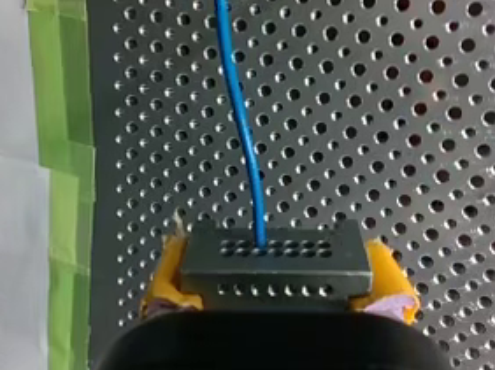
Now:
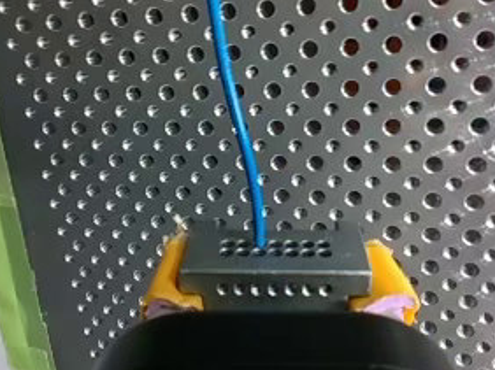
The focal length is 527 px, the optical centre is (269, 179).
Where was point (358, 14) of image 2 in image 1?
[378, 204]
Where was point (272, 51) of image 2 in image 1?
[313, 212]
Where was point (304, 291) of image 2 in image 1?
moved
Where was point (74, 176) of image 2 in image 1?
[142, 264]
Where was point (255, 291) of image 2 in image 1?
moved
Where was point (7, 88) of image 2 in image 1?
[107, 193]
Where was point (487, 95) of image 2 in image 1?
[460, 276]
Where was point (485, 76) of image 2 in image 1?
[461, 263]
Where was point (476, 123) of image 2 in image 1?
[451, 292]
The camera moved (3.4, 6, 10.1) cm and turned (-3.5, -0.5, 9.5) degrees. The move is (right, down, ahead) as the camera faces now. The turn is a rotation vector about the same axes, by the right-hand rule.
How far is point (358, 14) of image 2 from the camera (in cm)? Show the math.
In image 1: (378, 204)
Lens distortion: small
Without the rotation = (378, 204) rotated by (3.5, 0.5, -9.5) degrees = (383, 153)
Disparity in y = 153 - 14 = 139 px
Pixels from centre = 153 - 179 = -26 px
Depth = (focal length * move down - pixels from centre * move ahead) / disparity = (527 * 6 - (-26) * 10.1) / 139 = (3162 - (-262.6)) / 139 = 3424.6 / 139 = 24.6 cm
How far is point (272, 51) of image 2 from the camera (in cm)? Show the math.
In image 1: (313, 212)
Lens distortion: small
Without the rotation = (313, 212) rotated by (3.5, 0.5, -9.5) degrees = (320, 172)
Disparity in y = 172 - 51 = 121 px
Pixels from centre = 172 - 179 = -7 px
Depth = (focal length * move down - pixels from centre * move ahead) / disparity = (527 * 6 - (-7) * 10.1) / 121 = (3162 - (-70.7)) / 121 = 3232.7 / 121 = 26.7 cm
